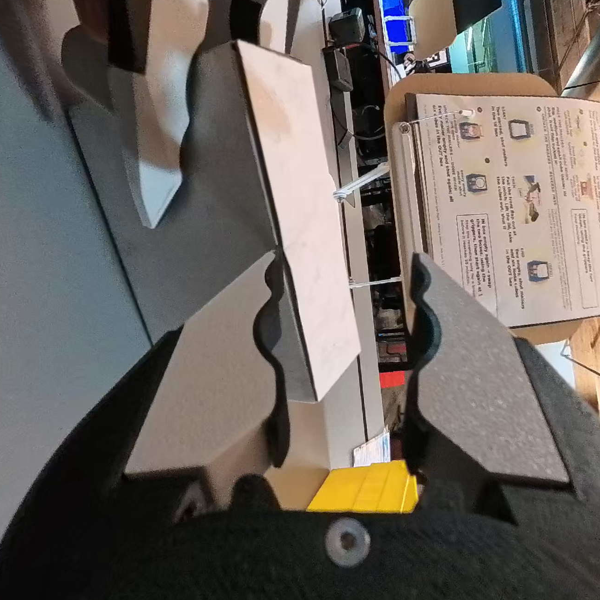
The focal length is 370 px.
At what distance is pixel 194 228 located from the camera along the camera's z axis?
175mm

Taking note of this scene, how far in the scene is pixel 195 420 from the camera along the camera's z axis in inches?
2.94

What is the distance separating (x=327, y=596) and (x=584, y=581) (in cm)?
3.2

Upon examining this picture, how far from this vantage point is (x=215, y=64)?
0.458ft

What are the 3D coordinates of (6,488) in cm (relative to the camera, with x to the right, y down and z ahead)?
(-10.7, 7.0, 15.9)

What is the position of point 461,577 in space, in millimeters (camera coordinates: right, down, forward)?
(21, 35, 46)

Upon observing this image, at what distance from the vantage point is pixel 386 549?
0.049m

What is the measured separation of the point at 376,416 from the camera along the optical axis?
29.21 inches

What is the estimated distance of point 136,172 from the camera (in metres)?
0.158

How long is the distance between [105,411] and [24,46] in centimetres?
18.6

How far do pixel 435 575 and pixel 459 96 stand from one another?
0.493 metres

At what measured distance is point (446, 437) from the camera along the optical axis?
0.215 ft

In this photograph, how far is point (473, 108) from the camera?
41.4cm

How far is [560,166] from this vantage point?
422 millimetres

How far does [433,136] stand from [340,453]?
42.6 cm

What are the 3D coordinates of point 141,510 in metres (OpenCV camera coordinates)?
(-0.023, 0.032, 0.062)
